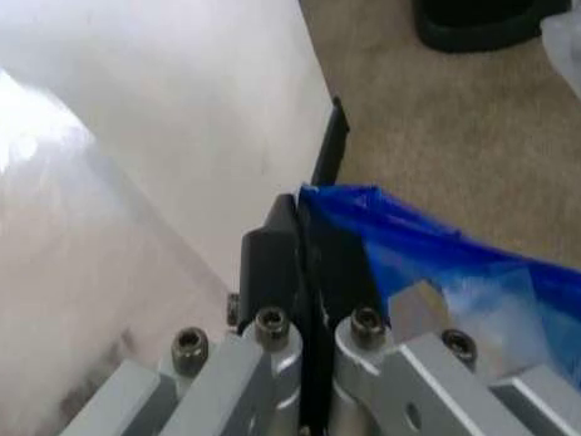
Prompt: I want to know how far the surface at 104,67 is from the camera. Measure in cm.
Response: 30.4 centimetres.

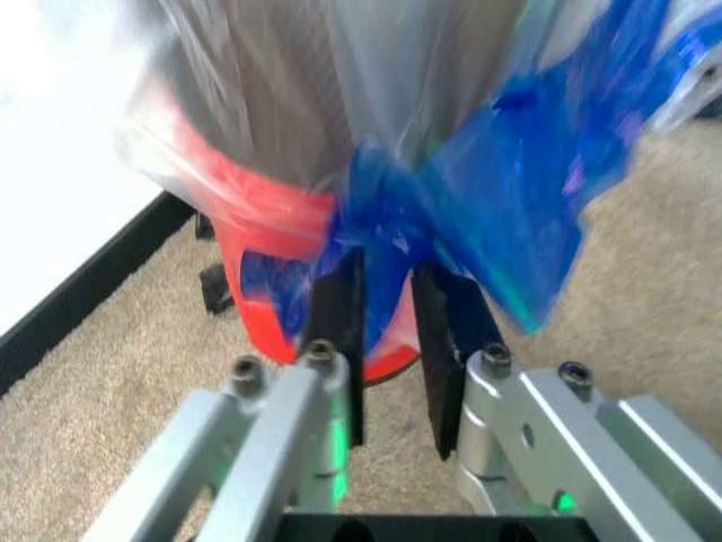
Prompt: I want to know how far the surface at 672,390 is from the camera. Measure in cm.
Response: 33.9 centimetres.

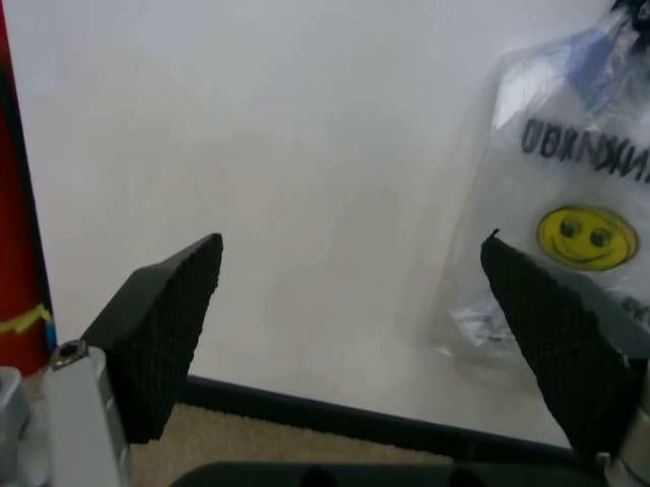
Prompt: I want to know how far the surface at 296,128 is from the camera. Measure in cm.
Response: 45.2 centimetres.

